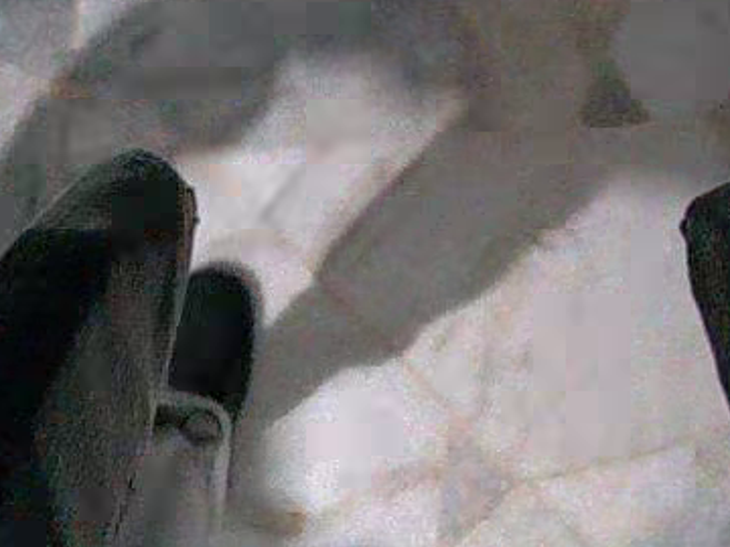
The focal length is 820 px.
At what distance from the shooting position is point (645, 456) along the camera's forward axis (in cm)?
68.9

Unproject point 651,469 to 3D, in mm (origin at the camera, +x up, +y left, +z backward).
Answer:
(-160, -236, -690)

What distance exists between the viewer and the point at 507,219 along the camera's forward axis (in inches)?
25.81

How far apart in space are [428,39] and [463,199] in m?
0.130

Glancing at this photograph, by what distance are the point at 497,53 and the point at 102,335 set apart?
0.607 metres

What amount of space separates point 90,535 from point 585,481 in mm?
657

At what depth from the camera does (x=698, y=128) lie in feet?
2.181

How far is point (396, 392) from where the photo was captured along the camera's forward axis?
66.3 centimetres

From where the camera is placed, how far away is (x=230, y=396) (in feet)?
2.004

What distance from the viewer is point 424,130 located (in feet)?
2.098

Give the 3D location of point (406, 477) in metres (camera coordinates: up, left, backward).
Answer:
(-0.161, -0.033, -0.671)

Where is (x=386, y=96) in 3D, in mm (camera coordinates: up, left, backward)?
(140, -16, -633)

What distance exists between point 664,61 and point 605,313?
212mm

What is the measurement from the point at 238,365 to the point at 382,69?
0.253 metres

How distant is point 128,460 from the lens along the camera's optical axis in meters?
0.087

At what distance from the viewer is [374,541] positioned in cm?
67.5

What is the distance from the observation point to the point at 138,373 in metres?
0.087

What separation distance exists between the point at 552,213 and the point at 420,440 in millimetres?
211
